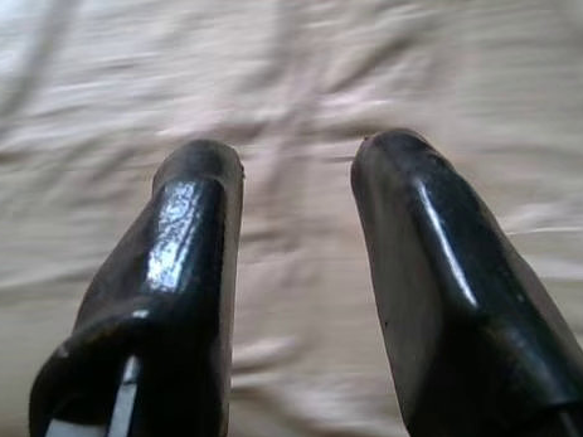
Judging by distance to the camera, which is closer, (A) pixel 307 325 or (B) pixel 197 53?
(A) pixel 307 325

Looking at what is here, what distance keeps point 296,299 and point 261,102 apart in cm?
20.5

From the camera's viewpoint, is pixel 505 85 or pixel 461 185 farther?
pixel 505 85

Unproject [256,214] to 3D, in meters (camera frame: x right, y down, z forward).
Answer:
(-0.030, -0.003, 0.409)

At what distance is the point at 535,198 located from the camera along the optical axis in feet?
1.22

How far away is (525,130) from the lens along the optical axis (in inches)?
16.14

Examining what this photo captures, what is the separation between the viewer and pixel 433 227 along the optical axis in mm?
67

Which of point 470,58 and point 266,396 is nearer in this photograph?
point 266,396

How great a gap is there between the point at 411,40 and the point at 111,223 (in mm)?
331

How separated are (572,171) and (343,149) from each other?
0.18m

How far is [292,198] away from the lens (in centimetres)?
41.3

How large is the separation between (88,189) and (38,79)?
0.597 ft

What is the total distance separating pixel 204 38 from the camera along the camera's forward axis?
544mm

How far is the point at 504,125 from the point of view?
417 millimetres

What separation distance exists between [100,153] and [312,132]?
7.94 inches

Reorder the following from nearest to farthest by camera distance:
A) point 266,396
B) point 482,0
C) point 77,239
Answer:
1. point 266,396
2. point 77,239
3. point 482,0

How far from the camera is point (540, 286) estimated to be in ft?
0.23

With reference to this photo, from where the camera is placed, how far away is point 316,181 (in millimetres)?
419

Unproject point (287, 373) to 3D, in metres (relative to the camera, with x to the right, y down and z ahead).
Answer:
(-0.003, 0.104, 0.336)

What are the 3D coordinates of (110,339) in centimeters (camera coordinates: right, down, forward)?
(-2.5, 1.6, 6.8)

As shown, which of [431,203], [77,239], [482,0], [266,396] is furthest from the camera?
[482,0]

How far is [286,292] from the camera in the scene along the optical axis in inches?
14.45

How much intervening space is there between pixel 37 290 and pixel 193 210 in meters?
0.40
